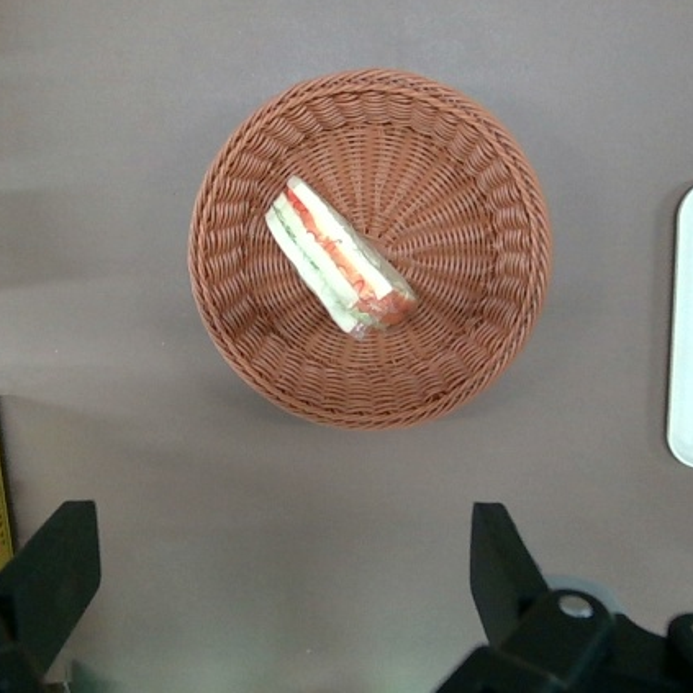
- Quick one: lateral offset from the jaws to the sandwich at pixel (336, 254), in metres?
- 0.014 metres to the right
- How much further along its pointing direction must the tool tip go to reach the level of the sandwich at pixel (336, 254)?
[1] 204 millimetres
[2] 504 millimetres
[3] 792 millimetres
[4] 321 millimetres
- [4]
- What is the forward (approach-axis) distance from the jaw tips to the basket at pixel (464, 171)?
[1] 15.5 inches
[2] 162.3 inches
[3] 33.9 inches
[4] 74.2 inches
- [1]
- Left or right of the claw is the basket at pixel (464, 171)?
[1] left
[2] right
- [2]
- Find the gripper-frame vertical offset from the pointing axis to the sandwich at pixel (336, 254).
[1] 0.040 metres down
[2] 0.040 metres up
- [2]
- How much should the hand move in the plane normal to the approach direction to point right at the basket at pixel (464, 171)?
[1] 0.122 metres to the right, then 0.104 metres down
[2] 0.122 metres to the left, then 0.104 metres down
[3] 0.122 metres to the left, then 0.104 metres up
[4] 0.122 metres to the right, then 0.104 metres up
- [4]
